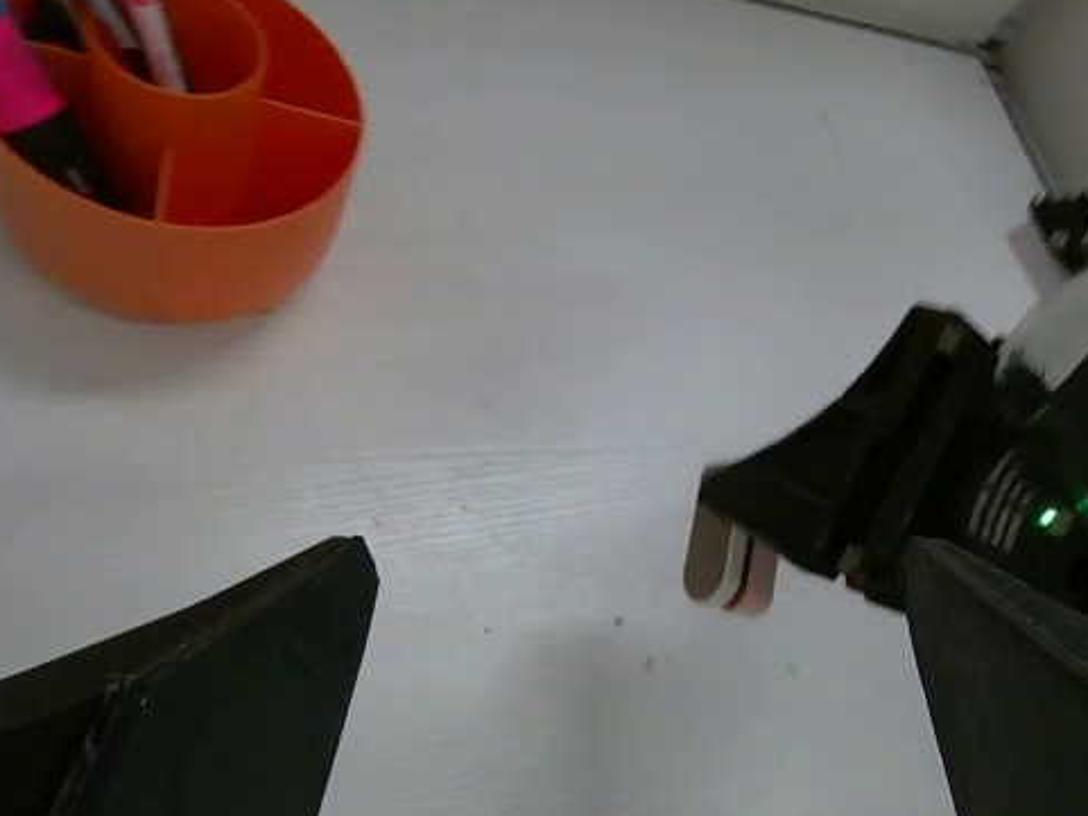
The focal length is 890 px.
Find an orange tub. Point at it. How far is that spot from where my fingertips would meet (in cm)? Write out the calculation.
Where the fingertips would meet: at (636, 554), depth ≈ 14.9 cm
Orange tub: at (236, 172), depth ≈ 37.8 cm
Ahead = object depth − fingertip depth = 37.8 − 14.9 = 22.9 cm
Right of the fingertips ≈ -18.2 cm
Down from the fingertips ≈ -13.9 cm
Total distance = √(ahead² + right² + down²) = √(22.9² + (-18.2)² + (-13.9)²) = 32.4 cm
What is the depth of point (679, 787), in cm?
44.1
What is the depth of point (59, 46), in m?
0.350
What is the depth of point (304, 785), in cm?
12.2
